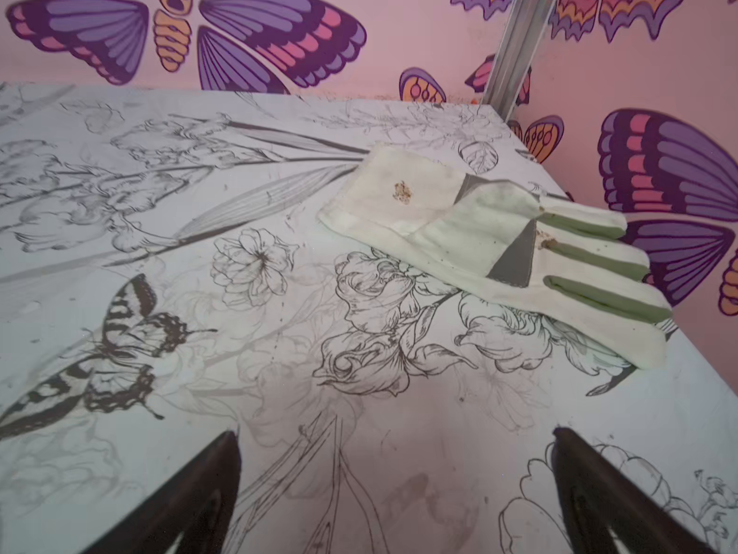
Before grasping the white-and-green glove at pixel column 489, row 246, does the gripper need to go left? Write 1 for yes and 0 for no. 0
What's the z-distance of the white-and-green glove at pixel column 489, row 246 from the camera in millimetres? 216 millimetres.
